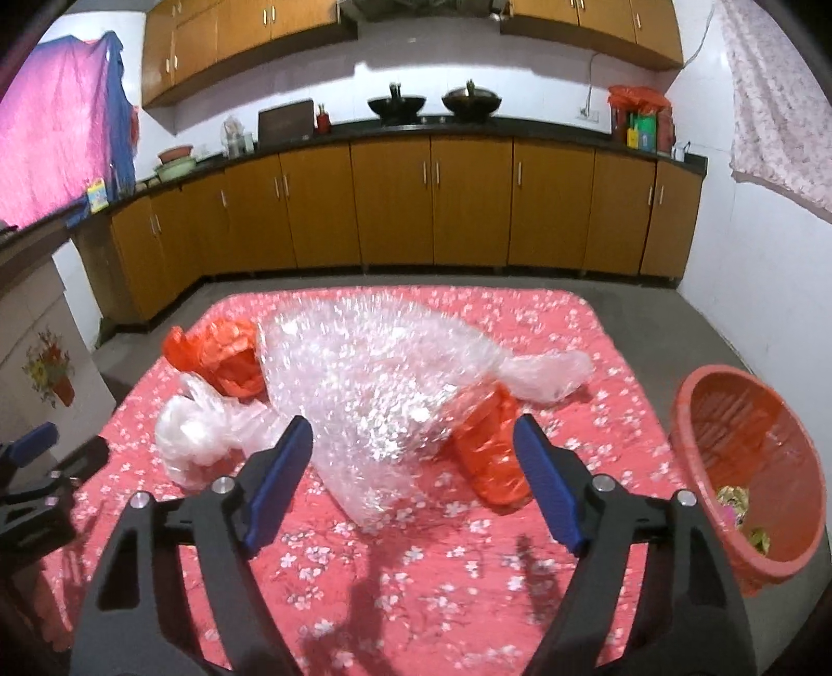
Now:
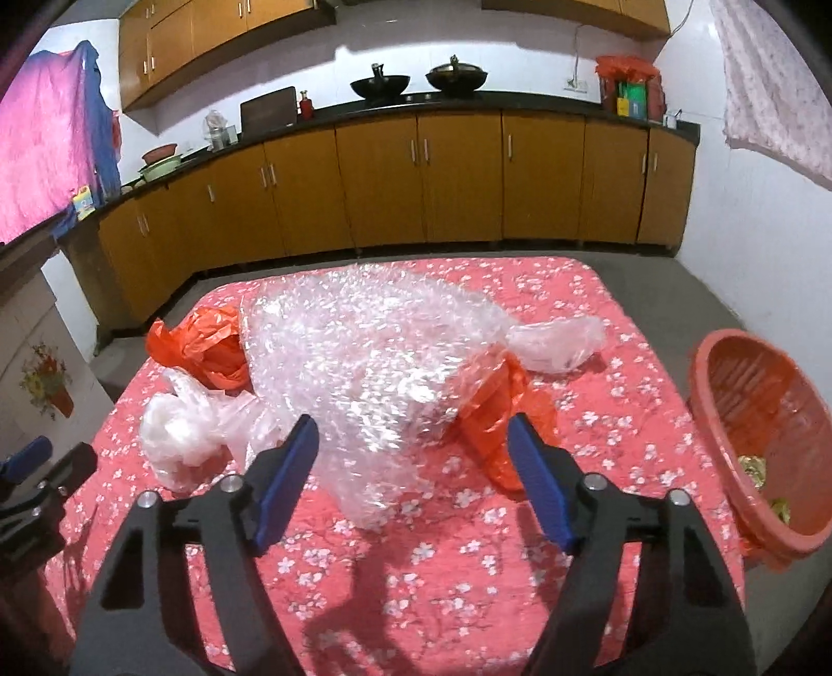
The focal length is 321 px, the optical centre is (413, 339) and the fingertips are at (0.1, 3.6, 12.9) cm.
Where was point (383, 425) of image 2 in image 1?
[387, 439]
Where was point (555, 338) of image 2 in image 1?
[546, 370]
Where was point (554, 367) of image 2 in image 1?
[543, 396]
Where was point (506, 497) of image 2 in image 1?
[491, 511]
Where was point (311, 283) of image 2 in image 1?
[326, 307]
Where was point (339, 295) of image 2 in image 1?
[353, 322]
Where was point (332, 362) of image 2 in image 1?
[345, 382]
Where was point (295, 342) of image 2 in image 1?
[311, 361]
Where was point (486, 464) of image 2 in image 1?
[474, 480]
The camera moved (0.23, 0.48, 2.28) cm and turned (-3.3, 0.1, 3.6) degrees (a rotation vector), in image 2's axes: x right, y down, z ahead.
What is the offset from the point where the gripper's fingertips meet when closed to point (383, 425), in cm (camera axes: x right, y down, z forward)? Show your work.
Match in image 1: (387, 439)
Lens distortion: too large to triangulate
Depth ≈ 11.6 cm
Right of the camera = (x - centre x) * depth / focal length = (383 - 413) * 11.6 / 321 = -1.1 cm
Down from the camera = (y - centre y) * depth / focal length = (425 - 339) * 11.6 / 321 = 3.1 cm
From the fingertips = (right, down, depth) - fingertips = (-1.1, 3.1, 11.6) - (0.1, 3.6, 12.9) = (-1.2, -0.5, -1.3) cm
If I closed now, would that point be between the fingertips? yes
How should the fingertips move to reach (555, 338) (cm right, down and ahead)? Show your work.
Match in image 1: (546, 370)
Lens distortion: small
With the camera's turn undone = (546, 370) rotated by (3.3, -0.1, -3.6) degrees = (546, 343)
Disparity in x = 546 - 555 = -9 px, too small to triangulate
Depth ≈ 21.4 cm
Right of the camera ≈ 10.2 cm
Down from the camera ≈ -0.1 cm
From the fingertips = (right, down, depth) - fingertips = (10.2, -0.1, 21.4) - (0.1, 3.6, 12.9) = (10.1, -3.7, 8.5) cm
If I closed now, would that point be between the fingertips? no
